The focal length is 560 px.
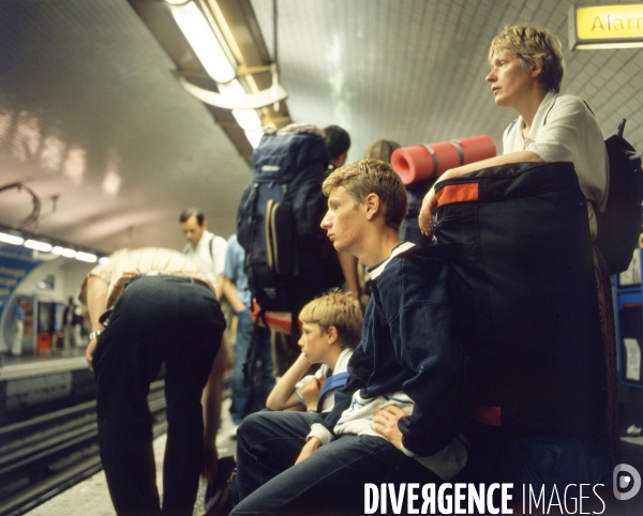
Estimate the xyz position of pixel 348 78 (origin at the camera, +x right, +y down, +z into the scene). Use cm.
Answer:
(30, -196, 605)

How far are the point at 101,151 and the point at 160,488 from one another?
6.76m

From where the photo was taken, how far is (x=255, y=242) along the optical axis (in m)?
2.76

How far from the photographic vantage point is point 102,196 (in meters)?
11.0

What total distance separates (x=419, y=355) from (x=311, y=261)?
56.2 inches

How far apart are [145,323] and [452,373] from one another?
1496mm

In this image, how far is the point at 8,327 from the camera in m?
13.6

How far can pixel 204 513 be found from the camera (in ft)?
8.61

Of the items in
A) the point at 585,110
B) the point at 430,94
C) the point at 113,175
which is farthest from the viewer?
the point at 113,175

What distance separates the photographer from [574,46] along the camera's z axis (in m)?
2.52

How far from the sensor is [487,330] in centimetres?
136

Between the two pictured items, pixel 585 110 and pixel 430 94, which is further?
pixel 430 94

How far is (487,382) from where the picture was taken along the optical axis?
1368mm

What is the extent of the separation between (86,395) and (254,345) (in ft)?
28.4

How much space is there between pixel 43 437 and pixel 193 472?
5.68 metres

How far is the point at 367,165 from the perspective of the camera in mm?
1801

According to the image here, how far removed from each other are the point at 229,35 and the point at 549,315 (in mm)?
4339

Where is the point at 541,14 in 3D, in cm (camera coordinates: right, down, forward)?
(114, -126, 288)

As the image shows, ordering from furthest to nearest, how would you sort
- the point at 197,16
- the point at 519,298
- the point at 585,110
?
the point at 197,16 > the point at 585,110 > the point at 519,298

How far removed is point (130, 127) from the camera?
8.28 meters

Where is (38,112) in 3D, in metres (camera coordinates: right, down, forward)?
(-3.56, -1.82, 6.97)

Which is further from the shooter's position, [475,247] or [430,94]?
[430,94]

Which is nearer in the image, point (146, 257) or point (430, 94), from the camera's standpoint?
point (146, 257)
